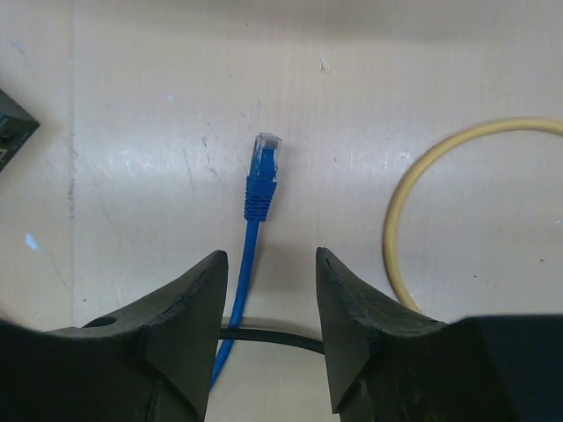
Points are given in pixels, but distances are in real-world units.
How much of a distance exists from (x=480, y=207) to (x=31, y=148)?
25.2 cm

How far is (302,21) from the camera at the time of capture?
18.7 centimetres

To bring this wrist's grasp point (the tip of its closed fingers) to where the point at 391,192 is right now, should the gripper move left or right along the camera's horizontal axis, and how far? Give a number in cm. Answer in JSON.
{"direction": "right", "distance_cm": 6.4}

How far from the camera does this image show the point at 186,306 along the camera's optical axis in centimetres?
9.0

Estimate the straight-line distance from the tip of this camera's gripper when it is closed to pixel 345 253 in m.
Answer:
0.06

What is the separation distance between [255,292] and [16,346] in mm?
160

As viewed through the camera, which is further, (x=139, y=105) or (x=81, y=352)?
(x=139, y=105)

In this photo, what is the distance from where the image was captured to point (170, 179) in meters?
0.19

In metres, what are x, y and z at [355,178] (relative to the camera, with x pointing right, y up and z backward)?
(0.040, 0.019, -0.191)

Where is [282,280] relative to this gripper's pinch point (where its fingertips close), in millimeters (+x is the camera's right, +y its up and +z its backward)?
(5, -18, -45)

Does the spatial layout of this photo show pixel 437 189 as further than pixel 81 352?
Yes

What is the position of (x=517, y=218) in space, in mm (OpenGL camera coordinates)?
(130, -3, -191)

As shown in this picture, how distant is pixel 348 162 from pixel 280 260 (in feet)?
0.22

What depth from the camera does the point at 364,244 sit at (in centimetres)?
19.2

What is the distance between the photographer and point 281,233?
19.3 centimetres

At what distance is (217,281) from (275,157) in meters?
0.07

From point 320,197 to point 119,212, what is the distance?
11.3cm

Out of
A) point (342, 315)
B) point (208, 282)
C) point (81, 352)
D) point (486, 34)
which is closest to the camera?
point (81, 352)

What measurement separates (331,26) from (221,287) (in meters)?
0.15

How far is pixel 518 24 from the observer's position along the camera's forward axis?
187mm

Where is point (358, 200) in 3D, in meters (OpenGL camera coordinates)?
(0.041, 0.007, -0.191)

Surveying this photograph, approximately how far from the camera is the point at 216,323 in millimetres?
129

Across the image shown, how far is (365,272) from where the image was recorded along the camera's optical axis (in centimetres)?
19.3

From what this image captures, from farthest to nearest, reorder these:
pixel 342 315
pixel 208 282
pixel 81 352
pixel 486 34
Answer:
pixel 486 34
pixel 208 282
pixel 342 315
pixel 81 352

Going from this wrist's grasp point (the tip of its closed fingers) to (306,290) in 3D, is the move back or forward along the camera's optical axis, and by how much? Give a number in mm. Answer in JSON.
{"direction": "forward", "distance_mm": 45}

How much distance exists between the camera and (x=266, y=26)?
18.8cm

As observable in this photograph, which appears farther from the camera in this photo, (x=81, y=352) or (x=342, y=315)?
(x=342, y=315)
